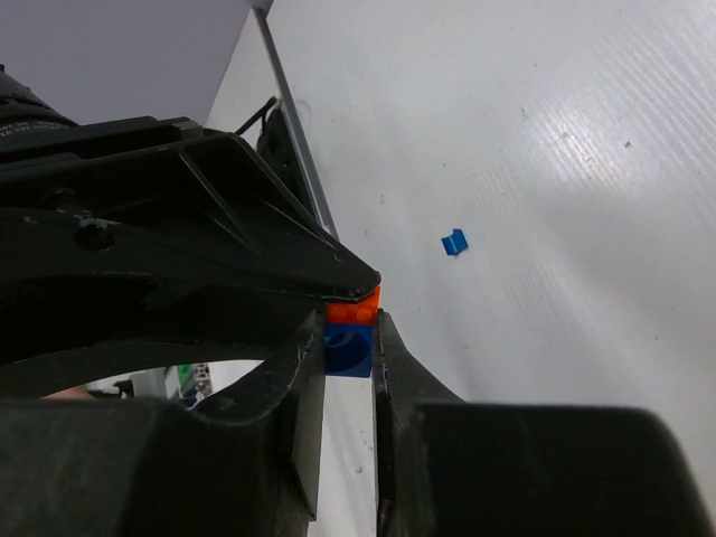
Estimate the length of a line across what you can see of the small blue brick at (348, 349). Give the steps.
Real span ≈ 1.6 cm
Edges: (348, 324), (348, 376)
Apparent span = 376 - 324 = 52 px
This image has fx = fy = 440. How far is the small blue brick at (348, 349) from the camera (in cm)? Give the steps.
Depth = focal length · real span / apparent span = 440 · 1.6 / 52 = 13.5 cm
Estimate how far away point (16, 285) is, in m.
0.13
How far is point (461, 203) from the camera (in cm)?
34.7
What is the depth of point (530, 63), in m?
0.30
